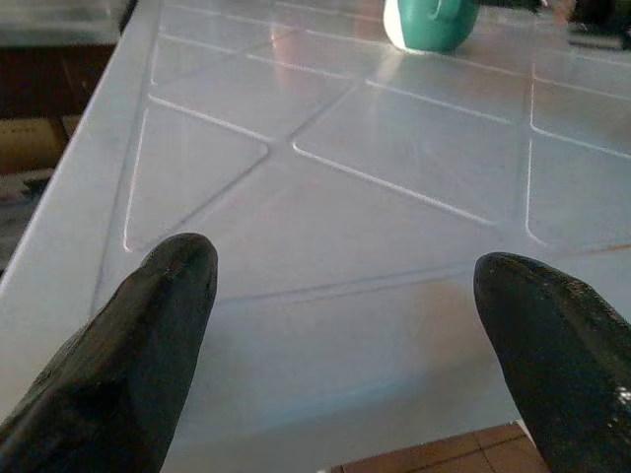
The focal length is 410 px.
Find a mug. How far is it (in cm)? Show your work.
Location: (431, 22)
Opposite edges: (384, 27), (472, 27)
Size in pixels = 472 - 384 = 88 px
Physical size ≈ 7.1 cm
Depth = focal length · physical size / size in pixels = 410 · 7.1 / 88 = 33.1 cm
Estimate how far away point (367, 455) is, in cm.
9.6
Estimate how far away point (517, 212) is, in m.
0.159
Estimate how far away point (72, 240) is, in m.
0.128
